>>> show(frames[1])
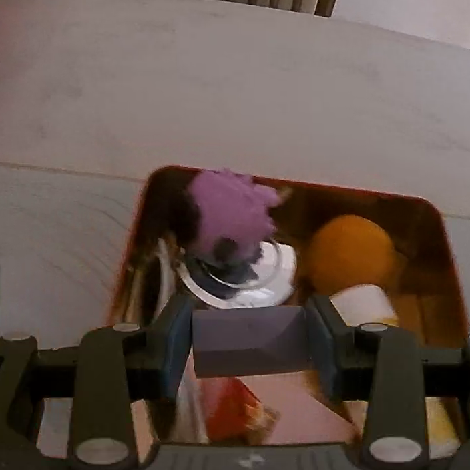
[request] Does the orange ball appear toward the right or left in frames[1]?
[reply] Right
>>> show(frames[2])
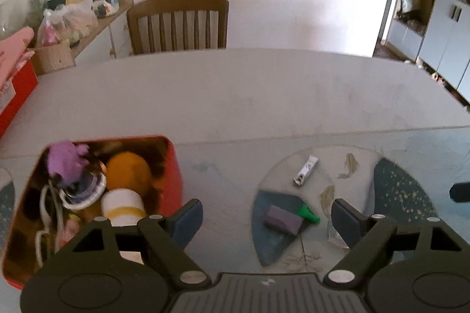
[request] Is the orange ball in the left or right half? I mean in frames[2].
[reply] Left
